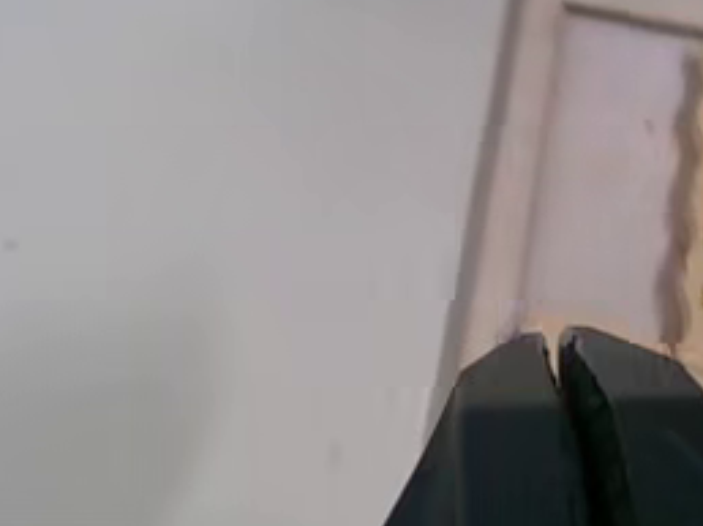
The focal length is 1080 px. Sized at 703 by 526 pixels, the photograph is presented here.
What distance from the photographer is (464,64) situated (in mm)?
212

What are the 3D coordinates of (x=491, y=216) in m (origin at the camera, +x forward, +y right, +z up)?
(0.195, 0.026, 0.009)

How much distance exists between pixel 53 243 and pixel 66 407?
3.0 centimetres

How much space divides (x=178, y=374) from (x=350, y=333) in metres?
0.029

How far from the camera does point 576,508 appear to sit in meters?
0.070

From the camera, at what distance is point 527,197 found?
0.196 m

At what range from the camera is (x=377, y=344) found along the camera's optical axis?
0.186 metres

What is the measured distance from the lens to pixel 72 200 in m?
0.198

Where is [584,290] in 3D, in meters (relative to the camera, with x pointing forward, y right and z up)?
(0.187, 0.041, -0.005)

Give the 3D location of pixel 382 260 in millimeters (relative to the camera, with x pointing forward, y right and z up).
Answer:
(193, 6, 1)

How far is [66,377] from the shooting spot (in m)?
0.183

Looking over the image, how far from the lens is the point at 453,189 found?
0.655 feet

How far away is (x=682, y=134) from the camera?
203 millimetres

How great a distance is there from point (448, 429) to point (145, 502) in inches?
4.16

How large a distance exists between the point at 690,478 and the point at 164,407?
4.82 inches

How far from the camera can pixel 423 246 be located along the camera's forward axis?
0.194 metres
